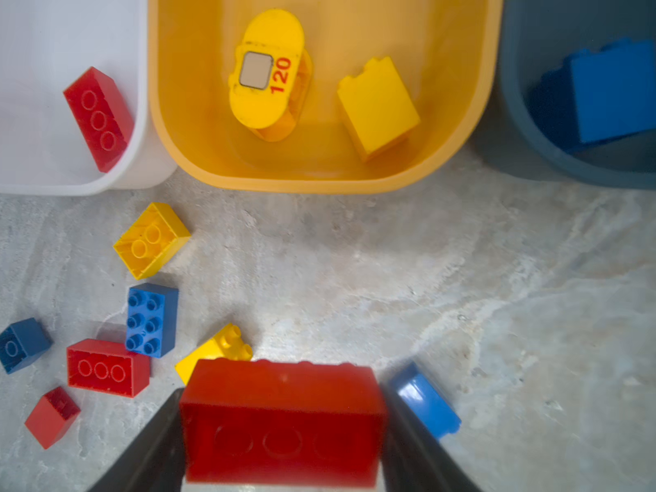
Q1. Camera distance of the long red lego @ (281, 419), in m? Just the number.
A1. 0.077

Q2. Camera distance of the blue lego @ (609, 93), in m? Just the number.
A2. 0.154

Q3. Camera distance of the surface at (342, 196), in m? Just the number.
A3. 0.198

